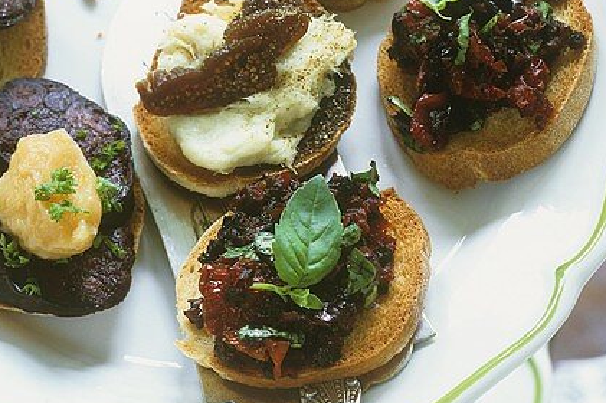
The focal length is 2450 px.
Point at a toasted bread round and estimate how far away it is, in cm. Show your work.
Position in the image: (507, 124)
Endpoints: (435, 182), (583, 3)
Apparent size = sqrt((583 - 435)**2 + (182 - 3)**2) = 232 px
Real size ~ 6.9 cm
Distance from the camera = focal length * real size / apparent size = 2450 * 6.9 / 232 = 72.9 cm
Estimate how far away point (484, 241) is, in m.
0.733
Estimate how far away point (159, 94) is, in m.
0.735
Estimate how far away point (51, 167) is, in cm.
71.5
